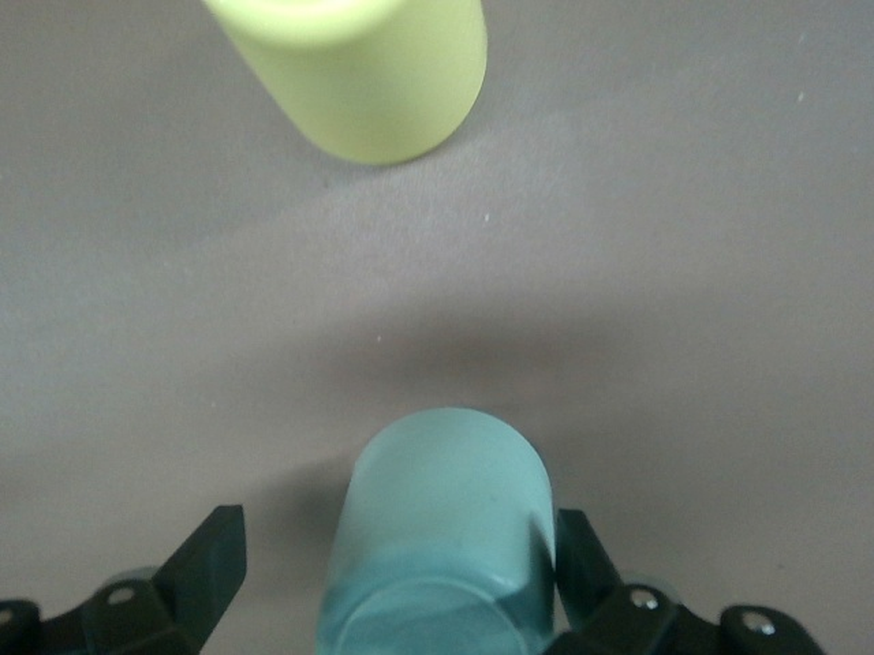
- How far must I translate sideways so my jaws align with the mint cup at 444,551?
- right 11mm
- distance gripper fingertips→the yellow cup at 377,78?
[a] 226mm
[b] 126mm
- [b] 126mm
- Can you tell how far the mint cup at 444,551 is from the camera?
[a] 56mm
[b] 120mm
- [b] 120mm
